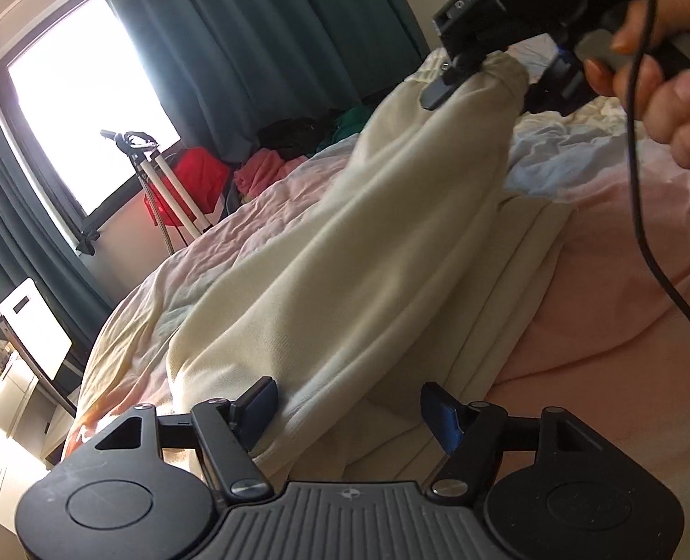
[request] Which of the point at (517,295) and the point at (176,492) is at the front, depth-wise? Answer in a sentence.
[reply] Depth-wise, of the point at (517,295) and the point at (176,492), the nearer is the point at (176,492).
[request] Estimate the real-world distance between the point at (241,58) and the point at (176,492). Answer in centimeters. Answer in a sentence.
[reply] The real-world distance between the point at (241,58) and the point at (176,492) is approximately 189cm.
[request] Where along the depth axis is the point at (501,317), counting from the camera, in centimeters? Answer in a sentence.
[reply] The range from the camera to the point at (501,317) is 17cm.
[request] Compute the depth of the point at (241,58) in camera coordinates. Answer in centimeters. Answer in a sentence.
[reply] The distance from the camera to the point at (241,58) comes out to 144cm.
